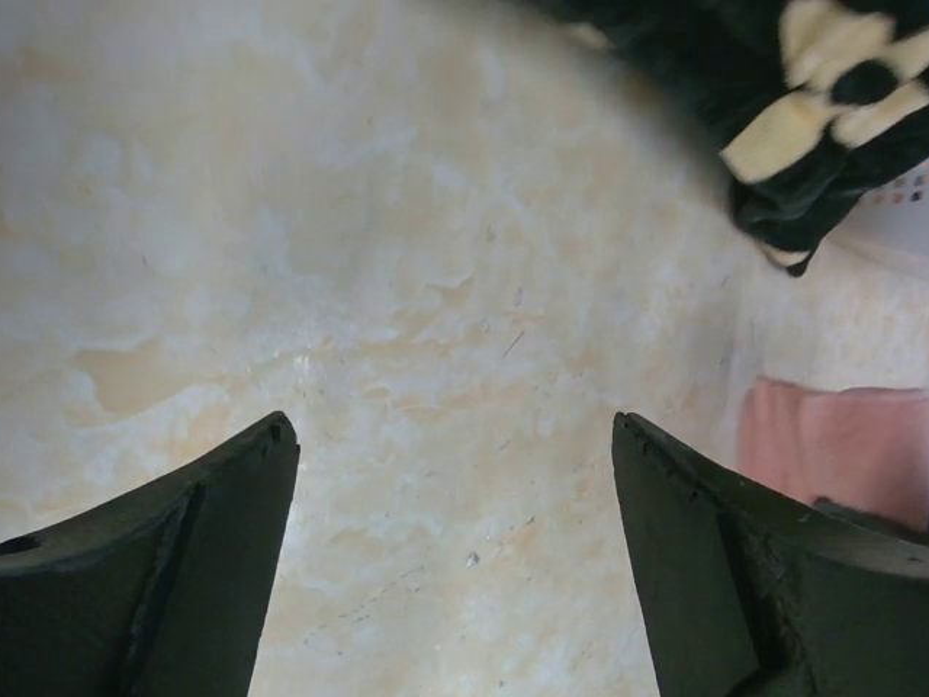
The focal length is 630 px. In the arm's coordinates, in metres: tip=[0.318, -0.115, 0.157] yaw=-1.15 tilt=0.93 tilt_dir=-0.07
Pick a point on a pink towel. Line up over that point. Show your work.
Pink towel: at (838, 446)
Going straight down, the gripper lands at: (277, 369)
Offset right in the picture ≈ 0.295 m
Offset up in the picture ≈ -0.053 m
Picture right, in the arm's axes = (cos(yaw), sin(yaw)) = (cos(-1.15), sin(-1.15)) = (0.408, -0.913)
Picture up, in the arm's axes = (-sin(yaw), cos(yaw)) = (0.913, 0.408)
Move = offset right × picture right + offset up × picture up = 0.295 × (0.408, -0.913) + (-0.053) × (0.913, 0.408) = (0.072, -0.291) m
Goal = tip + move = (0.318, -0.115) + (0.072, -0.291) = (0.390, -0.406) m
Distance to move = √(0.072² + (-0.291)²) = 0.300 m
Lined up to begin with (within 0.02 m)? 0.300 ≥ 0.02, so no
